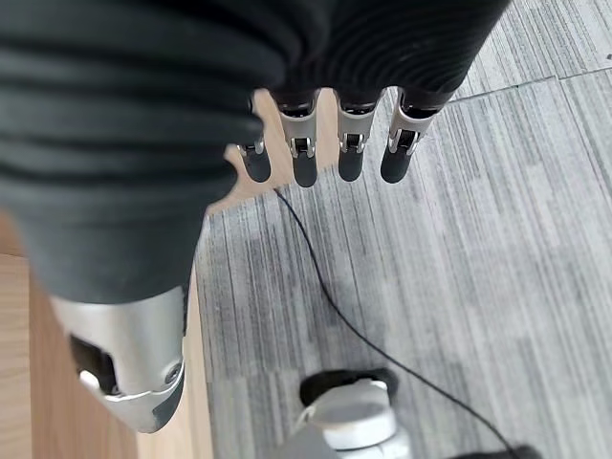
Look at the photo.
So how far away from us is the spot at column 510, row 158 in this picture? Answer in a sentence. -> From where the picture was taken, the spot at column 510, row 158 is about 0.585 m away.
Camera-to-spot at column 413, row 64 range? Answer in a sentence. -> Measured from the camera, the spot at column 413, row 64 is 0.078 m away.
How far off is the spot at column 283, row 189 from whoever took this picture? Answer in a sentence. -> The camera sees the spot at column 283, row 189 at a depth of 0.670 m.
